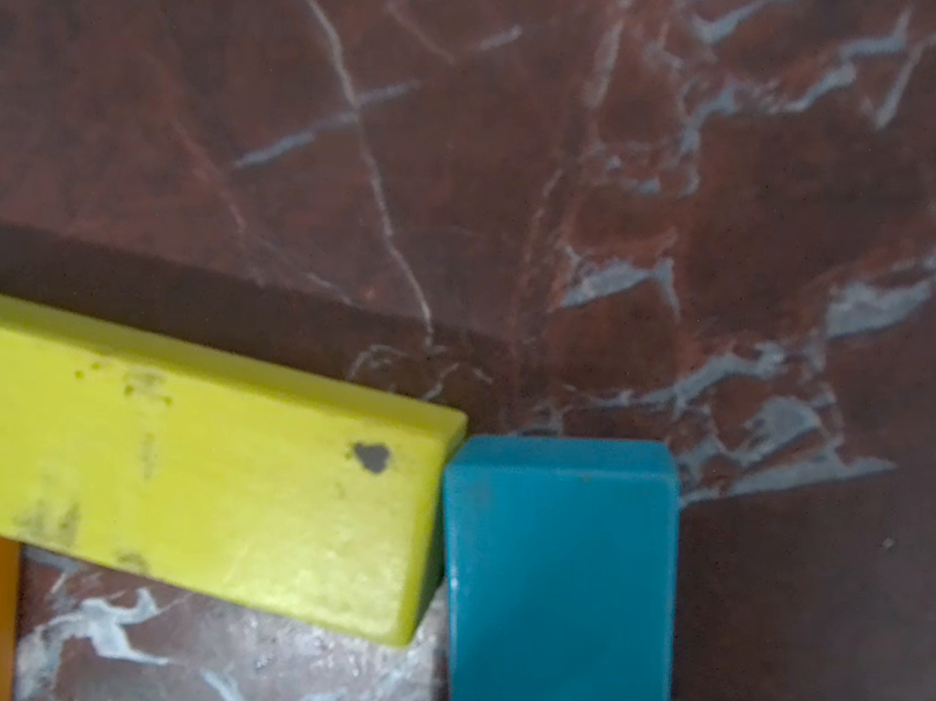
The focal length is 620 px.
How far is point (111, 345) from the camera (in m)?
0.083
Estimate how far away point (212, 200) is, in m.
0.090
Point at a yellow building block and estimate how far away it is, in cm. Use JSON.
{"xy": [230, 476], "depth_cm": 8.1}
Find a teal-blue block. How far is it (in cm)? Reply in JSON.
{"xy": [559, 513], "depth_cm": 7.5}
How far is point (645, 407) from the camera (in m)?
0.088
